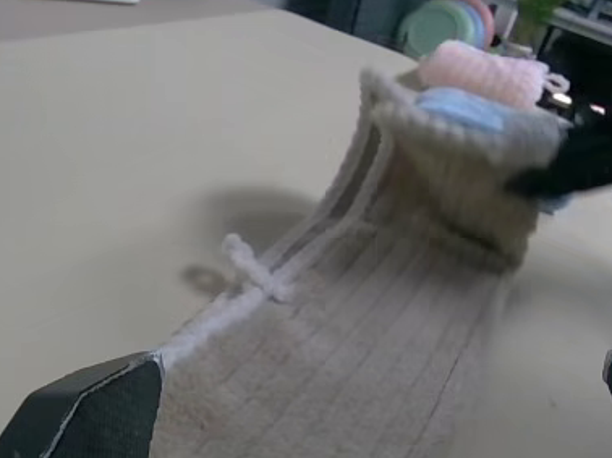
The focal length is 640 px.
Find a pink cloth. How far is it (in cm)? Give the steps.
Location: (510, 81)
Opposite edges: (424, 59), (545, 89)
Size in the image = √((545 − 424)² + (89 − 59)²) = 125 px
Actual size ≈ 14.2 cm
Distance = focal length × actual size / size in the image = 640 × 14.2 / 125 = 72.7 cm
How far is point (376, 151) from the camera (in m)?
0.36
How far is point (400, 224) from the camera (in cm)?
37.1
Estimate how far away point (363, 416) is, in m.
0.24
